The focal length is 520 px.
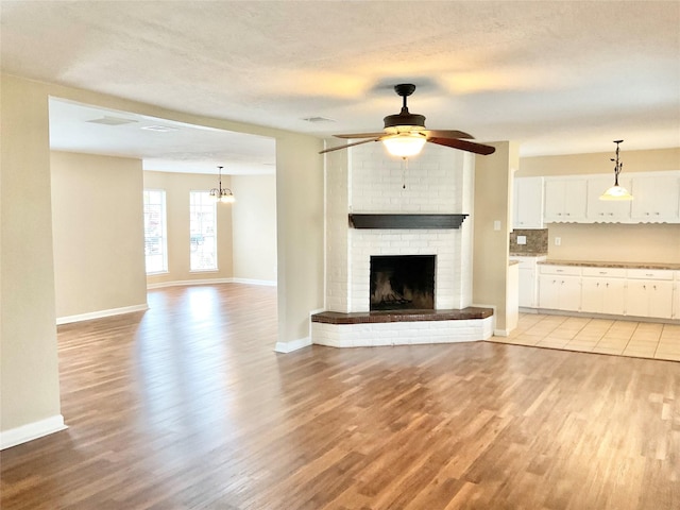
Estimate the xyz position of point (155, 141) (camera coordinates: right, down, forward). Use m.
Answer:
(-2.34, -1.44, 6.62)

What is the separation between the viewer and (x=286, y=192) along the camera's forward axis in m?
6.03

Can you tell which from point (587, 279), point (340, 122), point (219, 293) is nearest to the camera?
point (340, 122)

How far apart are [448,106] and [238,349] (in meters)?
3.63

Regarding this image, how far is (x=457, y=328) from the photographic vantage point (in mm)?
6449

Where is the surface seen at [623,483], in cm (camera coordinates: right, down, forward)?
(162, 131, 298)

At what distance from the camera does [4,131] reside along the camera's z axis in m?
3.47

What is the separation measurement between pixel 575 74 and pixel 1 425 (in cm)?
451

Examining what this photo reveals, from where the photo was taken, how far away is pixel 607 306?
7.70 meters

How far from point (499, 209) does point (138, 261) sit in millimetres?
5884

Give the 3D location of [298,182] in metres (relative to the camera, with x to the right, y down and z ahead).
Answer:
(-0.50, -0.86, 6.16)

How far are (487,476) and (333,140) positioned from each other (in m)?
4.42

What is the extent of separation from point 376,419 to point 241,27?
2.87 meters

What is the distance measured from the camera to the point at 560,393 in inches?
180

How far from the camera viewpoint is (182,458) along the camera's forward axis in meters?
3.33

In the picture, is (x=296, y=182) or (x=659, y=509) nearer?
(x=659, y=509)

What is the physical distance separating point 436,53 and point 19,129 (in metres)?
2.81

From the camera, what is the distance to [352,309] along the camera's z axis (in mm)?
6504

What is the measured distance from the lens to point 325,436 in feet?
12.0

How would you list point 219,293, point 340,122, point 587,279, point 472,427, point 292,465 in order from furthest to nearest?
1. point 219,293
2. point 587,279
3. point 340,122
4. point 472,427
5. point 292,465

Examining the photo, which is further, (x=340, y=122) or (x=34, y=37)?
(x=340, y=122)

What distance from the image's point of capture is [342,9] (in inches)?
93.0

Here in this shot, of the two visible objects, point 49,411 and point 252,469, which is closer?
point 252,469
